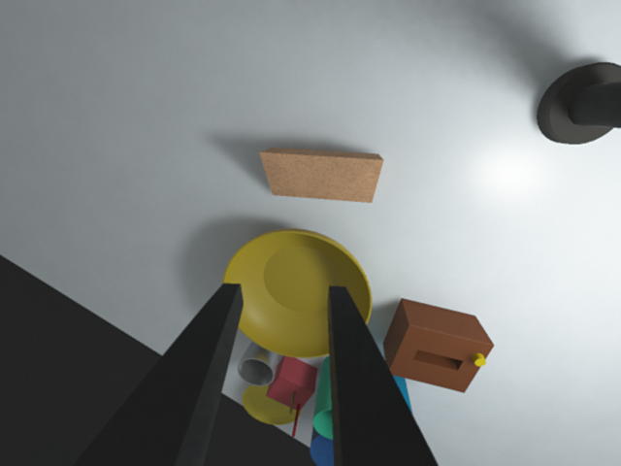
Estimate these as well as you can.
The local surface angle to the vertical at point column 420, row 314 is 0 degrees.
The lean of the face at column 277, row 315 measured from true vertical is 57 degrees.
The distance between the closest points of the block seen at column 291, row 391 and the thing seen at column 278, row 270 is 6 cm.
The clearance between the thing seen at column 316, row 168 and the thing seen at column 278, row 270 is 5 cm.
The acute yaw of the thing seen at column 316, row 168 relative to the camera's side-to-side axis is 3 degrees.
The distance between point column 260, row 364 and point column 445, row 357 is 34 cm.
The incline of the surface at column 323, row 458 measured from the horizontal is 89 degrees.
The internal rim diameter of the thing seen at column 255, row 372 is 6 cm.
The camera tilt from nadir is 24 degrees.
